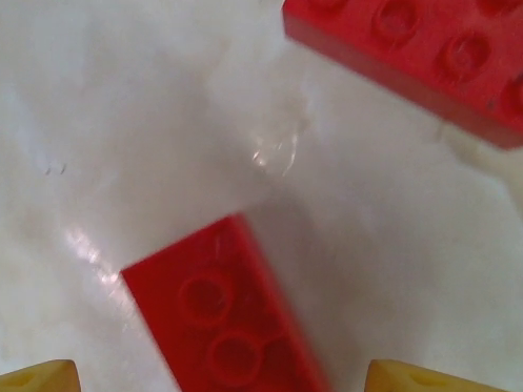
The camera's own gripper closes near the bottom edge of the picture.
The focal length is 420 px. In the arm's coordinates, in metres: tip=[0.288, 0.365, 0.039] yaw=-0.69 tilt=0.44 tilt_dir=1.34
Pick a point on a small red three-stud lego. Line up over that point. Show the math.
Small red three-stud lego: pixel (236, 358)
Going straight down, the gripper lands at: (228, 370)
Gap right in the picture ≈ 0.002 m
Gap up in the picture ≈ 0.003 m
Picture right, in the arm's axes = (cos(yaw), sin(yaw)) = (cos(-0.69), sin(-0.69)) = (0.771, -0.637)
Picture up, in the arm's axes = (-sin(yaw), cos(yaw)) = (0.637, 0.771)
Move = gap right · picture right + gap up · picture up = 0.002 · (0.771, -0.637) + 0.003 · (0.637, 0.771) = (0.003, 0.001) m
Goal = tip + move = (0.288, 0.365) + (0.003, 0.001) = (0.291, 0.366) m
Distance to move = √(0.003² + 0.001²) = 0.003 m
Lined up before moving (within 0.02 m)? 0.003 < 0.02, so yes
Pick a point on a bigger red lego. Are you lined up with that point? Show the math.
Bigger red lego: pixel (430, 32)
Going straight down, the gripper lands at: (228, 370)
Gap right in the picture ≈ 0.044 m
Gap up in the picture ≈ 0.076 m
Picture right, in the arm's axes = (cos(yaw), sin(yaw)) = (cos(-0.69), sin(-0.69)) = (0.771, -0.637)
Picture up, in the arm's axes = (-sin(yaw), cos(yaw)) = (0.637, 0.771)
Move = gap right · picture right + gap up · picture up = 0.044 · (0.771, -0.637) + 0.076 · (0.637, 0.771) = (0.082, 0.031) m
Goal = tip + move = (0.288, 0.365) + (0.082, 0.031) = (0.370, 0.396) m
Distance to move = √(0.082² + 0.031²) = 0.088 m
Lined up (within 0.02 m)? 0.088 ≥ 0.02, so no
